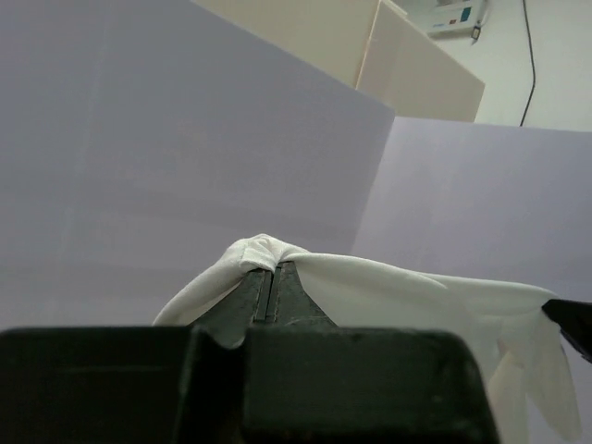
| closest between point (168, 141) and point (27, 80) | point (27, 80) |
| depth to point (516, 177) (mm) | 917 |
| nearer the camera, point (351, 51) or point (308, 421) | point (308, 421) |
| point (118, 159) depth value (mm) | 720 |
